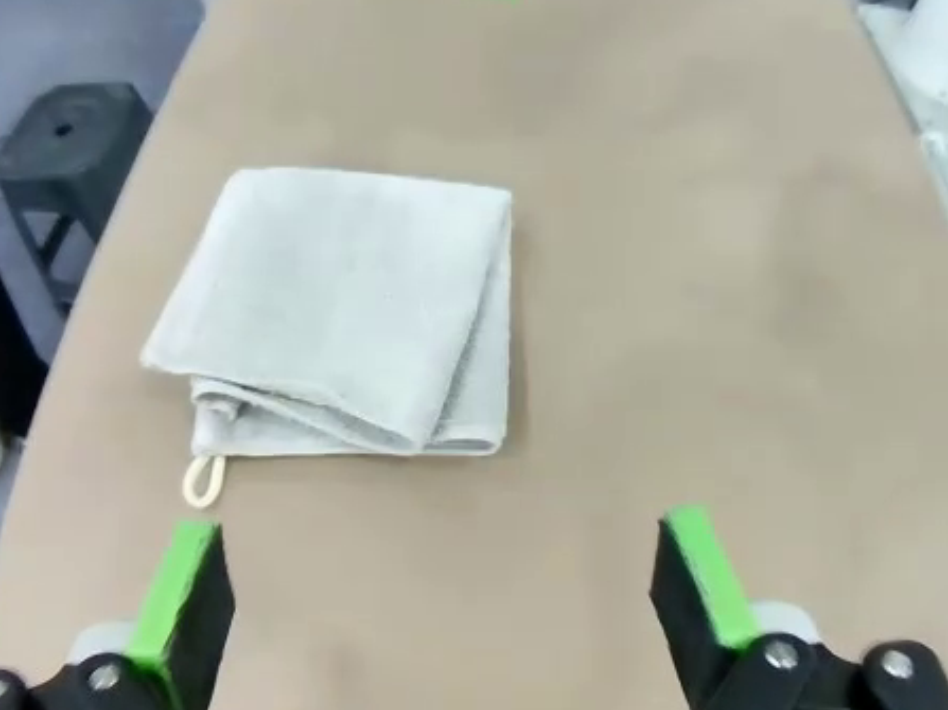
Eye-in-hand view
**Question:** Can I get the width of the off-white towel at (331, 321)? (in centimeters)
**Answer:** roughly 19.5 cm

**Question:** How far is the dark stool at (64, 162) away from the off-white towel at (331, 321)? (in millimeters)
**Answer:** I'd say 1075 mm.

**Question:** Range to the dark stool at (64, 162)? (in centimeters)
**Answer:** The camera is 125.4 cm from the dark stool at (64, 162).

